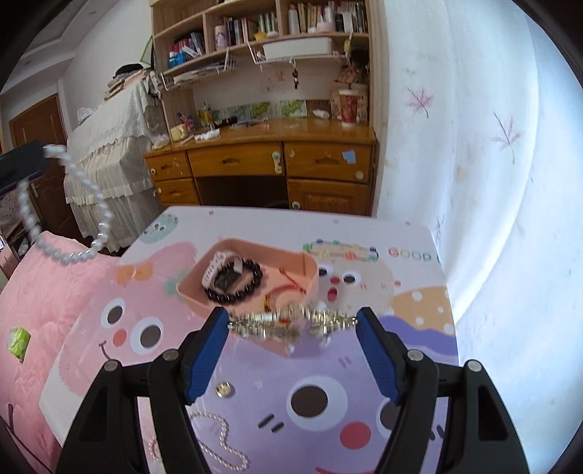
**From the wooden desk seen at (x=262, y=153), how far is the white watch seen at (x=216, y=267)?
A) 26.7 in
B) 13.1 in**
A

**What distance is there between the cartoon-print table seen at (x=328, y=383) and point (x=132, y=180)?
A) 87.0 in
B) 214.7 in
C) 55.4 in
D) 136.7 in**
C

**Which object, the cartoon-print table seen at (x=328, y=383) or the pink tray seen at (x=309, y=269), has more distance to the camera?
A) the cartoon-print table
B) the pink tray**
B

